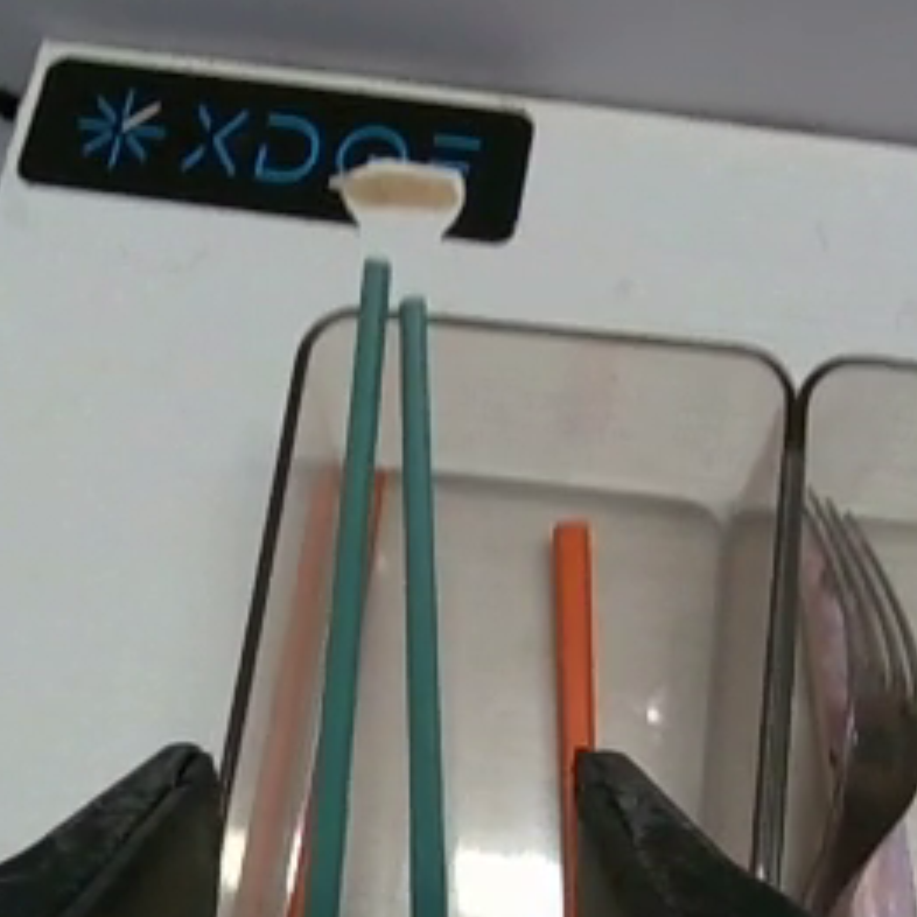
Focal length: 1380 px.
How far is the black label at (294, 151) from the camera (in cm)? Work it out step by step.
Real span ≈ 10.9 cm
Edge pixels: (34, 120), (524, 179)
Apparent span = sqrt((524 - 34)^2 + (179 - 120)^2) = 494 px
Distance = focal length * real span / apparent span = 1380 * 10.9 / 494 = 30.4 cm
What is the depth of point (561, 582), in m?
0.26
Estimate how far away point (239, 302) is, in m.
0.29
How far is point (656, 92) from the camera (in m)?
0.29
